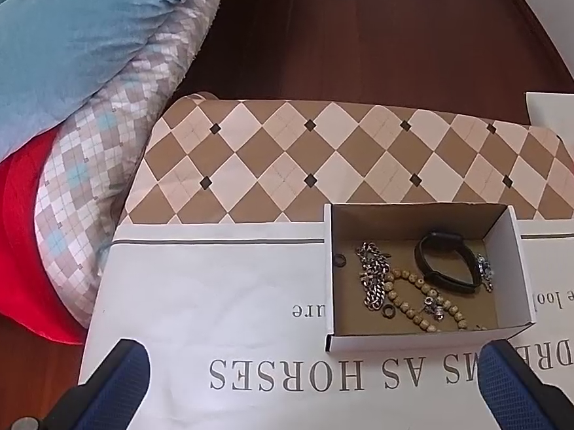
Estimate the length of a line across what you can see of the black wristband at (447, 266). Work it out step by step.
Actual size: about 5.6 cm
Endpoints: (442, 288), (456, 233)
Size in pixels = sqrt((456 - 442)^2 + (288 - 233)^2) = 57 px
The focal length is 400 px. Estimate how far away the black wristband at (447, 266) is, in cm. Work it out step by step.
Distance = focal length * actual size / size in pixels = 400 * 5.6 / 57 = 39.3 cm
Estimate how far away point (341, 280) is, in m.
0.39
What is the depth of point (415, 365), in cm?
35.3
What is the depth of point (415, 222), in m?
0.38
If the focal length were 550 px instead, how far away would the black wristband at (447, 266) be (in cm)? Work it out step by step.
Distance = focal length * actual size / size in pixels = 550 * 5.6 / 57 = 54.0 cm
